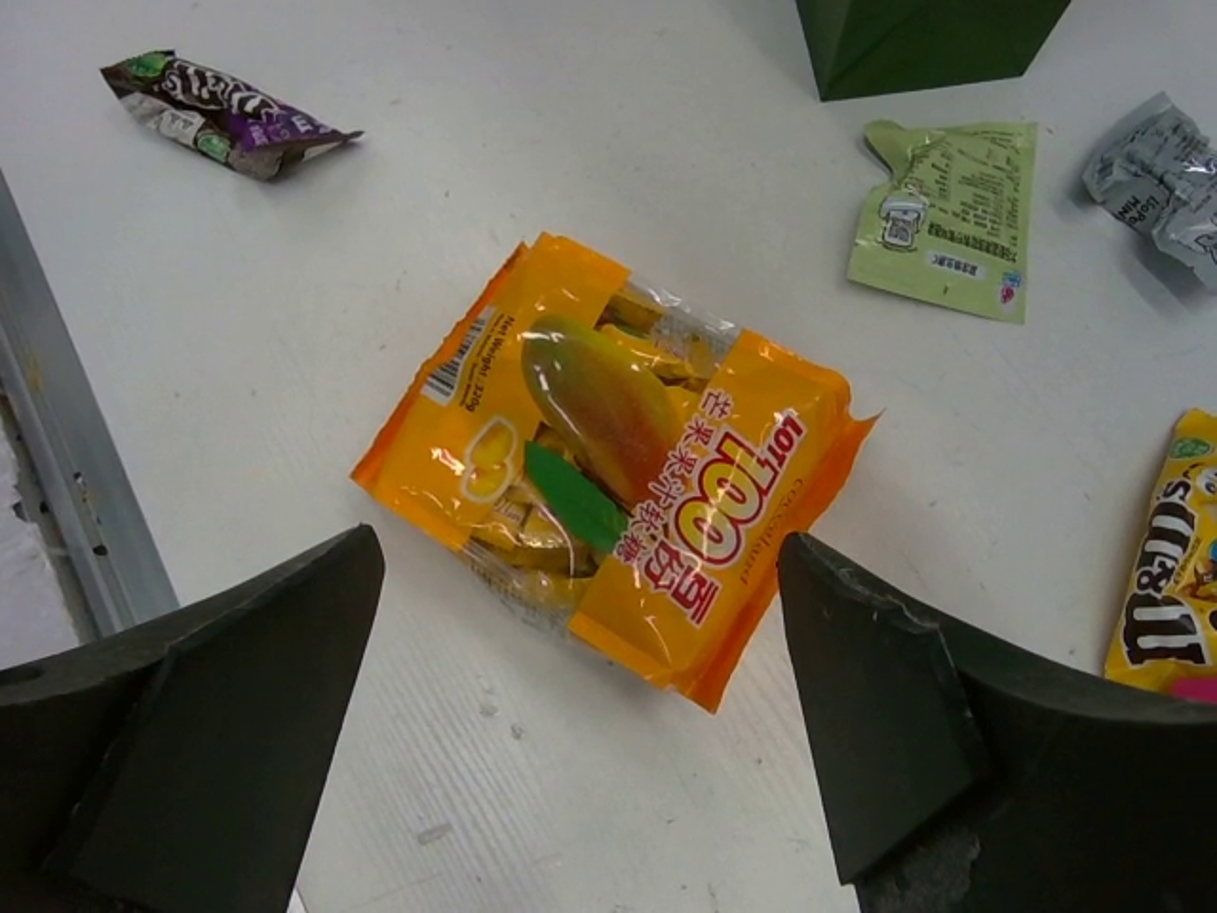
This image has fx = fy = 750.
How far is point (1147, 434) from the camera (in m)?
0.33
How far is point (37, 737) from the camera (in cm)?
6.1
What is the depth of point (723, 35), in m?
0.40
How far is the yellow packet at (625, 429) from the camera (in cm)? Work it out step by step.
Real span ≈ 13.0 cm
Opposite edges: (523, 610), (692, 312)
Span in the image = √((692 - 523)² + (610 - 312)²) = 343 px
Depth = focal length × real span / span in the image = 750 × 13.0 / 343 = 28.4 cm
